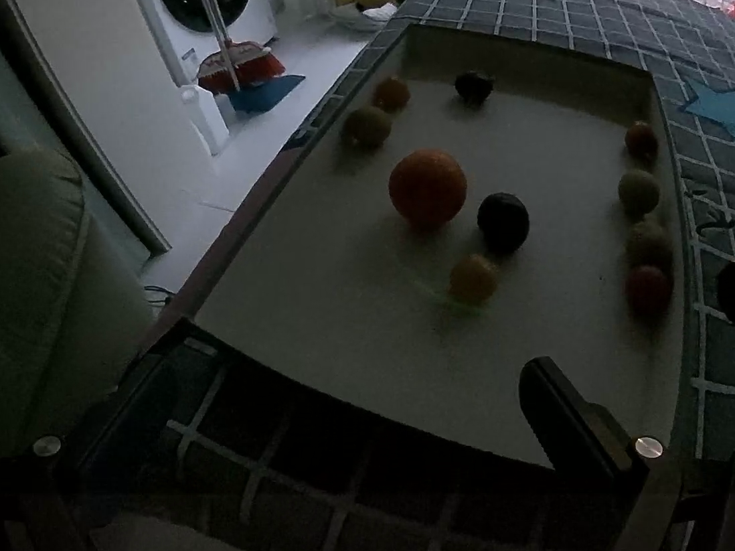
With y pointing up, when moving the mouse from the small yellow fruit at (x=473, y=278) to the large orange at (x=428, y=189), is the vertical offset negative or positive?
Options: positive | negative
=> positive
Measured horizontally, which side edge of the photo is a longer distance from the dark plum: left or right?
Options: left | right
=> left
